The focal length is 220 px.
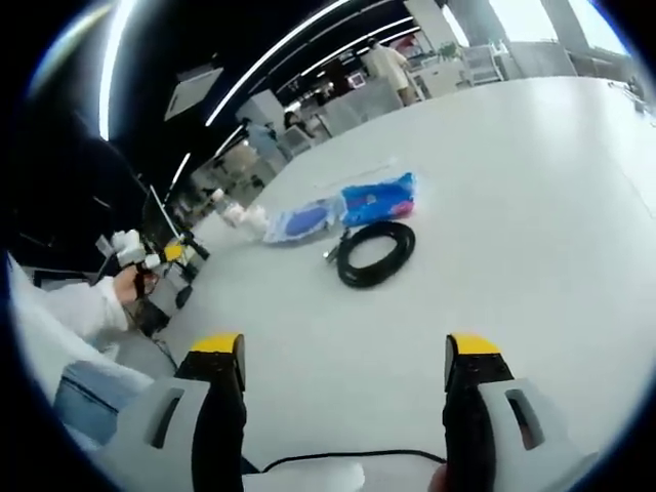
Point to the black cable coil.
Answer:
(376, 253)

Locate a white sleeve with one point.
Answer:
(97, 308)

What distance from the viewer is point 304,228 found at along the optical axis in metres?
0.431

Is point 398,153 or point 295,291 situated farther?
point 398,153

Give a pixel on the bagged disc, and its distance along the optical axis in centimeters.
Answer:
(302, 220), 46.1 centimeters

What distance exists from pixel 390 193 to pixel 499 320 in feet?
0.843

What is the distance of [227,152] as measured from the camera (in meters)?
4.428

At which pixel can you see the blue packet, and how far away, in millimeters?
[379,198], 355 millimeters

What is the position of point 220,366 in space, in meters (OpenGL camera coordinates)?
(-0.051, -0.054, -0.070)

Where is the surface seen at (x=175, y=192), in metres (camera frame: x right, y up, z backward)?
(-4.099, 1.182, -4.168)

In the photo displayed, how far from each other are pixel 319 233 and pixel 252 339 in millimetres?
224

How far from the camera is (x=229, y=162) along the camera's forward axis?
454.0cm

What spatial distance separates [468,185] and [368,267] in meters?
0.194

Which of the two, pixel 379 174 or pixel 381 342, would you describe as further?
pixel 379 174

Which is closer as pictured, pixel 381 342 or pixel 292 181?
pixel 381 342

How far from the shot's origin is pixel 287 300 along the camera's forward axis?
312mm

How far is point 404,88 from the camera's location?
7.037ft

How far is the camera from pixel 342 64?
2.599m

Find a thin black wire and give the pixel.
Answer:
(338, 454)

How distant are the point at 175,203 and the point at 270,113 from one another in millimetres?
3246

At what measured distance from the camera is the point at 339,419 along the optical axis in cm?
14.6

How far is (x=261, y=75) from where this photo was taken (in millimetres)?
3927
